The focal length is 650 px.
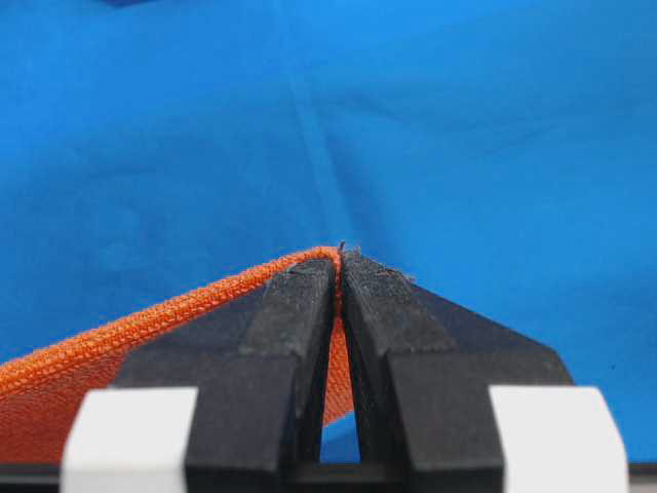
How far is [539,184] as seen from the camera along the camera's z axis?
329 mm

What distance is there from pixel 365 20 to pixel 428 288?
0.18m

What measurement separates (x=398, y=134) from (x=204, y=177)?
0.359 ft

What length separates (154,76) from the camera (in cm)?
40.2

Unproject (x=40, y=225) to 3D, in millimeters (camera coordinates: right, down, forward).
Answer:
(-156, -10, 367)

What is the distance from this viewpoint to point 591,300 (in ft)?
0.98

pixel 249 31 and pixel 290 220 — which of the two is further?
pixel 249 31

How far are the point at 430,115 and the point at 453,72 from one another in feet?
0.10

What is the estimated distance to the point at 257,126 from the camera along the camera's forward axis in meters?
0.37

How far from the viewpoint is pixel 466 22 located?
0.38 metres

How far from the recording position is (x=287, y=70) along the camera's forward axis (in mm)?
387

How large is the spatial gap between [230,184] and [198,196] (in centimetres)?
1.9

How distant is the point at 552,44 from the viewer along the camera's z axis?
364mm

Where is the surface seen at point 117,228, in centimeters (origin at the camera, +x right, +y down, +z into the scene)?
(-10.9, -0.8, 35.8)

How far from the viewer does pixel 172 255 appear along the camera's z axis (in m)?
0.34

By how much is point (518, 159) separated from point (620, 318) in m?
0.09

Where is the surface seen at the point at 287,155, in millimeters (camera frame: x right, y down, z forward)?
(-16, -48, 361)

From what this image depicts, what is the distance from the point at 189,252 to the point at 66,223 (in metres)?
0.08

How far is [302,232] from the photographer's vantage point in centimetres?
33.9

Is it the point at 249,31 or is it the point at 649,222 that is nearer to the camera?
the point at 649,222

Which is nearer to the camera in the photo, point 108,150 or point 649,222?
point 649,222
